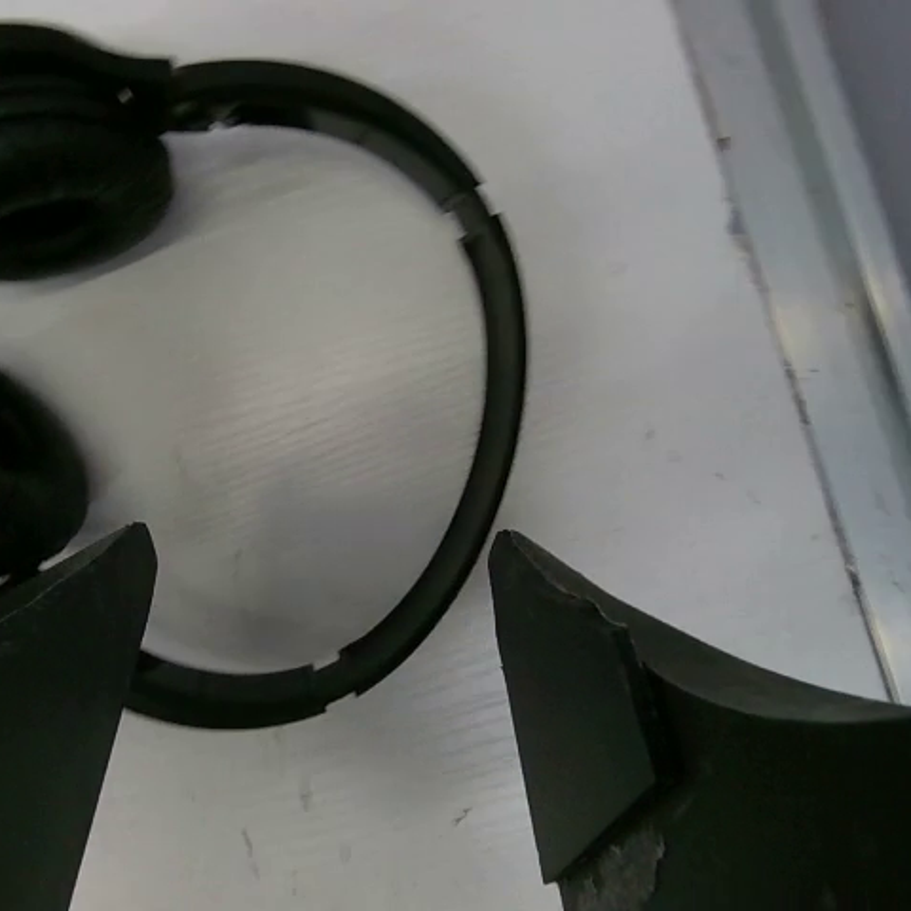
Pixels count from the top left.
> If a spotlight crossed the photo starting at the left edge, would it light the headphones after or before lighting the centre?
Before
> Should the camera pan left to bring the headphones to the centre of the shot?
Yes
